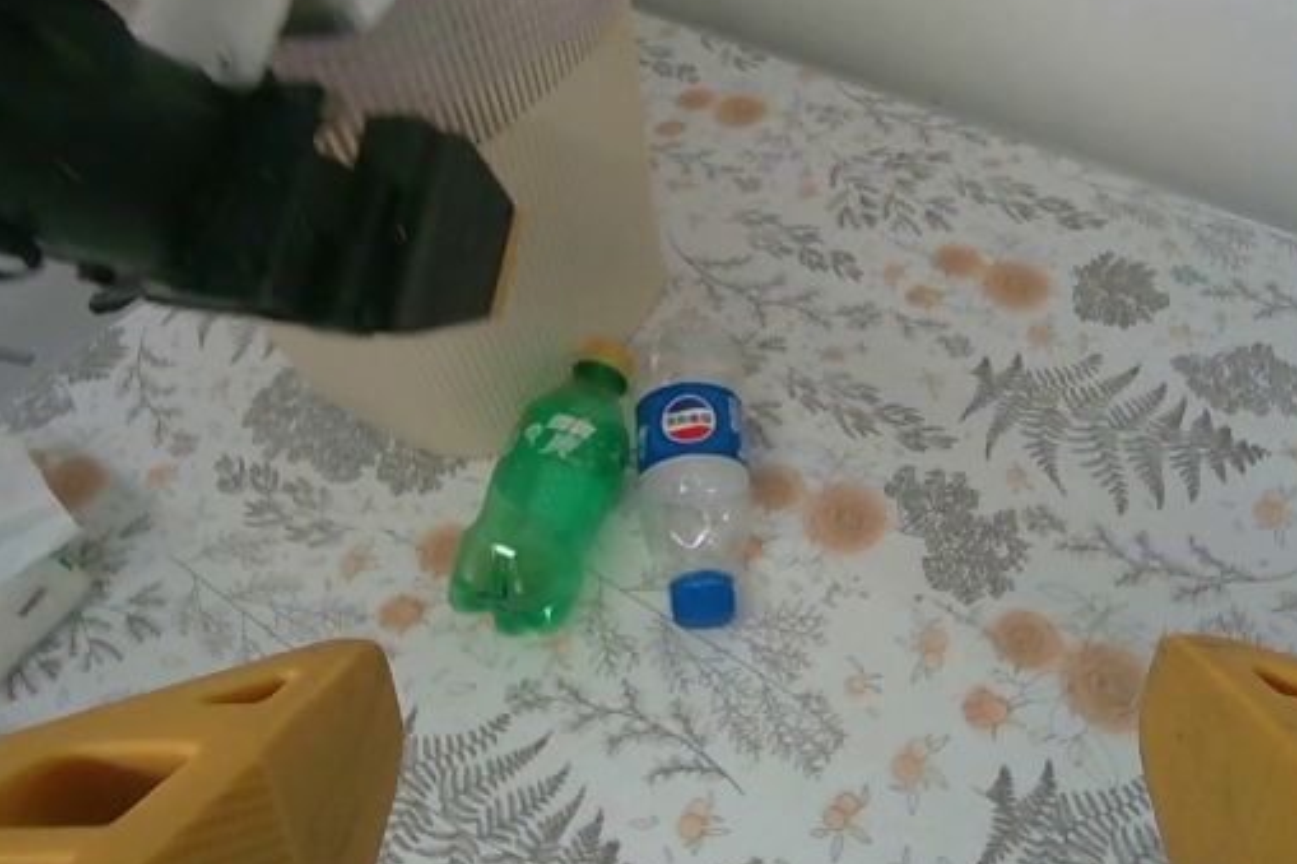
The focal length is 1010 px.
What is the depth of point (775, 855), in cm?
41.3
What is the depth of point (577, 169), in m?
0.494
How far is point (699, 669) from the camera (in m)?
0.470
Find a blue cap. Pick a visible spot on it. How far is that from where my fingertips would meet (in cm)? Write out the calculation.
Where the fingertips would meet: pixel (770, 690), depth: about 9.4 cm
Blue cap: pixel (702, 595), depth: about 46.5 cm
Forward = object depth - fingertip depth = 46.5 - 9.4 = 37.1 cm
Right of the fingertips: about -3.0 cm
Down from the fingertips: about 9.1 cm
Distance = sqrt(forward^2 + right^2 + down^2) = sqrt(37.1^2 + (-3.0)^2 + 9.1^2) = 38.3 cm
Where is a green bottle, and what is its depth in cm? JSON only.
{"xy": [561, 472], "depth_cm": 48.7}
